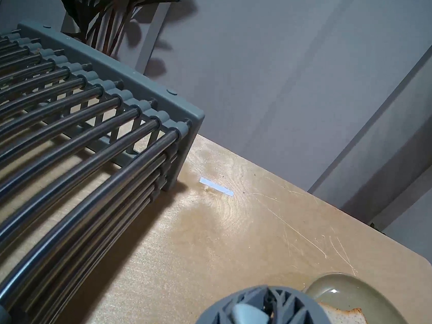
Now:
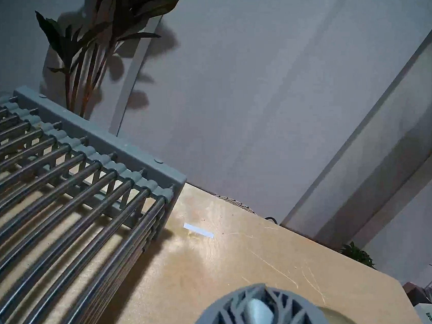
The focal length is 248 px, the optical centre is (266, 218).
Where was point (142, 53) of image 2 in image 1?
[161, 19]
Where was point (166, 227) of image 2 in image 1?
[179, 178]
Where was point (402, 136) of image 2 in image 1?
[431, 114]
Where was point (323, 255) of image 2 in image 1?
[351, 226]
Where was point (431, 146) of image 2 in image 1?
out of view
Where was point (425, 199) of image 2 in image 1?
out of view
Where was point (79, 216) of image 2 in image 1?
[79, 160]
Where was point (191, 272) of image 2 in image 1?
[206, 230]
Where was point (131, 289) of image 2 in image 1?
[134, 243]
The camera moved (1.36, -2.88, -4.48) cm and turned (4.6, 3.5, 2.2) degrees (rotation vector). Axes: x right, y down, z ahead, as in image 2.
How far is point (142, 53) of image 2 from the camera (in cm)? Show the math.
Match in image 1: (161, 19)
Lens distortion: too large to triangulate
Depth ≈ 126.6 cm
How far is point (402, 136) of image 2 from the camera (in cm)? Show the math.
Match in image 1: (431, 114)
Lens distortion: too large to triangulate
Depth ≈ 176.6 cm
